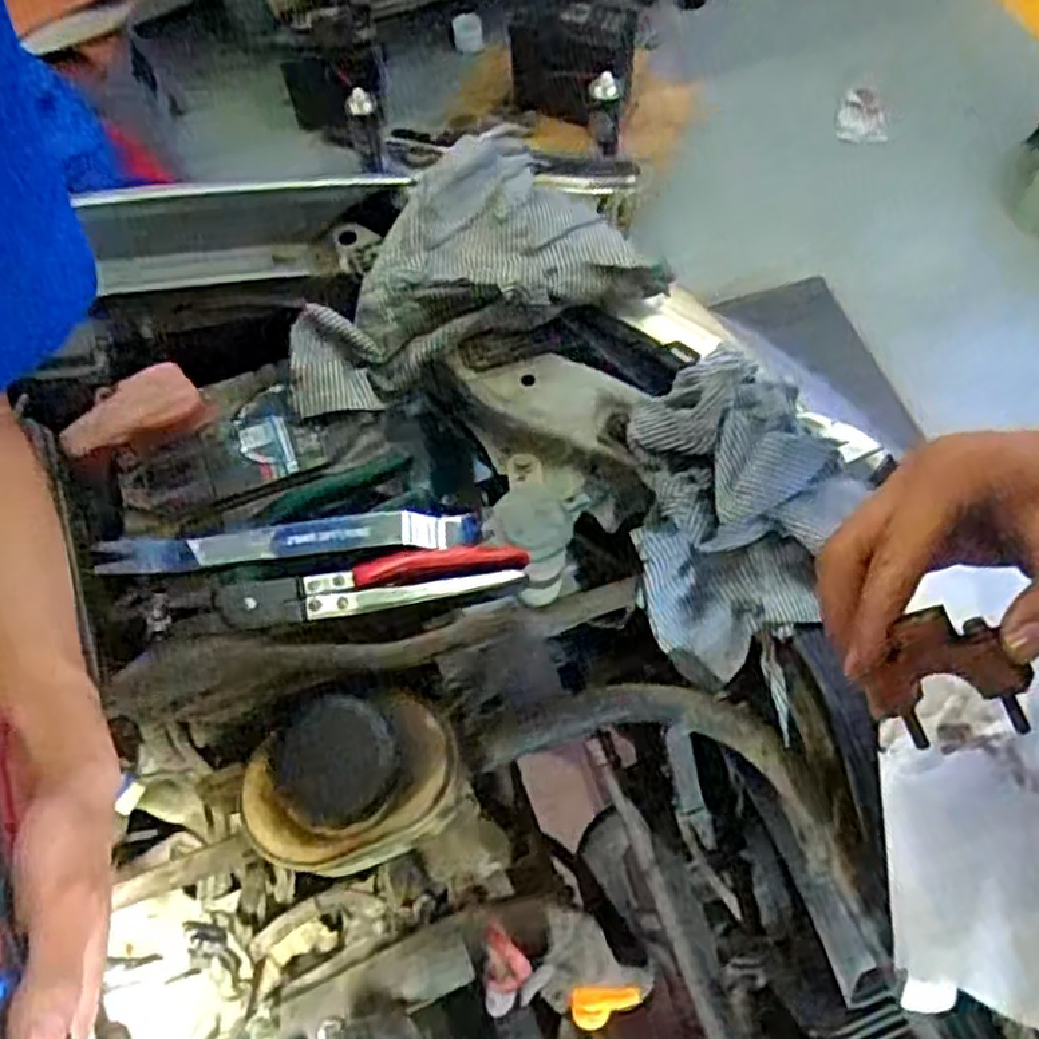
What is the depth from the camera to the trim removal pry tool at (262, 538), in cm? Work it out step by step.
Edges: (96, 560), (480, 523)
Actual span parallel to the image plane ~ 22.9 cm
Span in the image = sqrt((480 - 96)**2 + (560 - 523)**2) = 386 px
Focal length ~ 920 px
Distance from the camera = focal length * actual span / span in the image = 920 * 22.9 / 386 = 54.6 cm
